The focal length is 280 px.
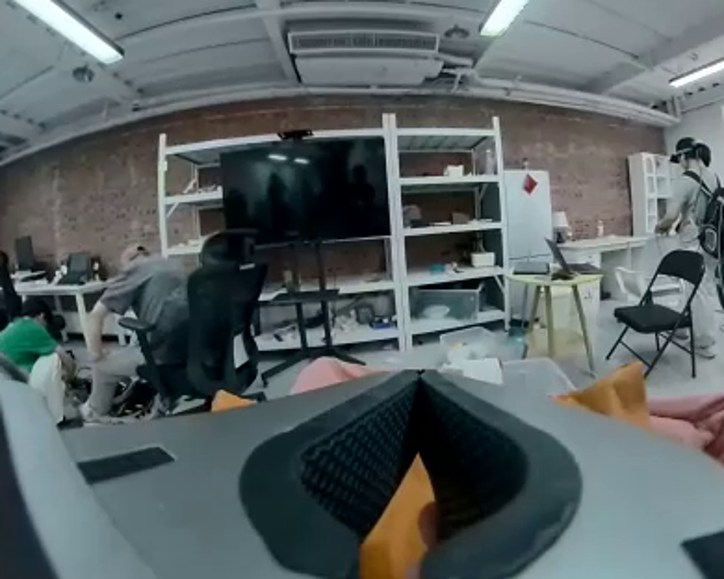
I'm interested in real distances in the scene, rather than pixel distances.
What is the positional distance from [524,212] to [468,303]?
3.225 feet

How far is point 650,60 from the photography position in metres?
1.303

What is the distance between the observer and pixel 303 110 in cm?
256.4

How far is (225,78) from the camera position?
8.270ft

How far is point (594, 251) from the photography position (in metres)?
2.236

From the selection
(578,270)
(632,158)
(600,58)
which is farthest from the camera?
(632,158)

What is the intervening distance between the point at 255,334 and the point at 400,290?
4.488 feet

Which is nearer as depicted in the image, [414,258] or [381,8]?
[381,8]

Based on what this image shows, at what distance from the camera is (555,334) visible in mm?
1550

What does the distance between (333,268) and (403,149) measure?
55.08 inches

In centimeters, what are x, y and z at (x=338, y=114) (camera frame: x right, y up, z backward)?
(-30.3, 177.9, -257.1)

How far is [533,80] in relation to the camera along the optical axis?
2393mm

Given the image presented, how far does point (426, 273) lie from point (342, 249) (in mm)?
904

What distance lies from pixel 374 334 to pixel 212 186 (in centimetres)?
209.1

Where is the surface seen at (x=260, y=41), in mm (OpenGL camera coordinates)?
(-1043, 2159, -1955)

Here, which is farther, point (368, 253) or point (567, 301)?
point (368, 253)

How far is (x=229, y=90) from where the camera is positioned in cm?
237.4

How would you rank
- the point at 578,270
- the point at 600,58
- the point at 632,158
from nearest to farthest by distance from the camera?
the point at 578,270 → the point at 600,58 → the point at 632,158

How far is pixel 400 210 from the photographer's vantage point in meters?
2.116

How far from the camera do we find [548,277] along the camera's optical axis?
134.7 cm

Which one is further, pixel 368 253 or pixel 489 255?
pixel 368 253

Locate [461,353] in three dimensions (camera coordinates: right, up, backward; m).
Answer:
(0.671, -0.461, -1.875)

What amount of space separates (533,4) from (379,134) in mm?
1728
